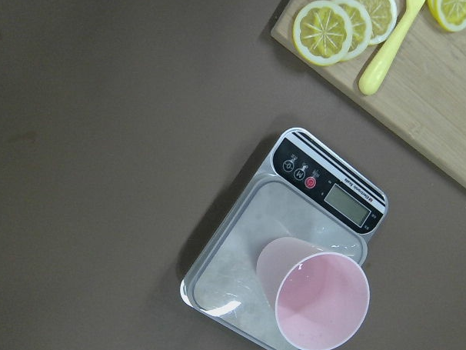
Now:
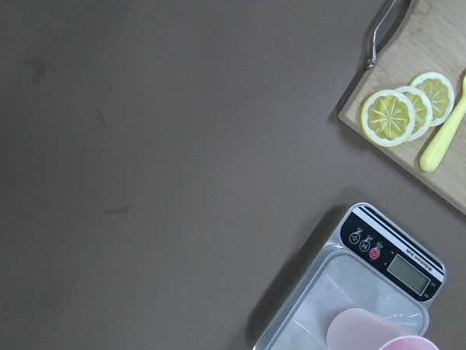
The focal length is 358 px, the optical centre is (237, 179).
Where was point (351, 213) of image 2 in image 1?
[284, 139]
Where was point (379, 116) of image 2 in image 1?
[313, 31]
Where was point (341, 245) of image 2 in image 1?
[274, 174]
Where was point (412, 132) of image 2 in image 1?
[350, 50]
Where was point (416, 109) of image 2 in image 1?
[354, 24]
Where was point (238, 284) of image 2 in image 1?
[165, 217]
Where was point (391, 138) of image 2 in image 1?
[327, 55]
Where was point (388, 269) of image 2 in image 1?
[326, 199]
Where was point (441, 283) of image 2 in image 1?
[383, 214]
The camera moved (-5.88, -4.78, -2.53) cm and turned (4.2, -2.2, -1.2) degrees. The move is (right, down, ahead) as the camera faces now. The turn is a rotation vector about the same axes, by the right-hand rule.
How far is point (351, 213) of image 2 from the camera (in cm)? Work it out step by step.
In image 1: (284, 139)
Lens distortion: small
Without the rotation = (284, 139) rotated by (-4.2, 2.2, 1.2) degrees = (298, 166)
Parallax in x = 298 - 351 = -53 px
Pixels from centre = 298 - 237 = 61 px
Depth = (focal length * move right - pixels from centre * move ahead) / parallax = (358 * (-5.88) - 61 * (-2.53)) / (-53) = (-2105.04 - (-154.33)) / (-53) = -1950.71 / (-53) = 36.8 cm
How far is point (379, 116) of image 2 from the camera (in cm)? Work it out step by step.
In image 1: (313, 31)
Lens distortion: small
Without the rotation = (313, 31) rotated by (-4.2, 2.2, 1.2) degrees = (328, 61)
Parallax in y = 61 - 116 = -55 px
Pixels from centre = 61 - 179 = -118 px
Depth = (focal length * move down - pixels from centre * move ahead) / parallax = (358 * (-4.78) - (-118) * (-2.53)) / (-55) = (-1711.24 - 298.54) / (-55) = -2009.78 / (-55) = 36.5 cm
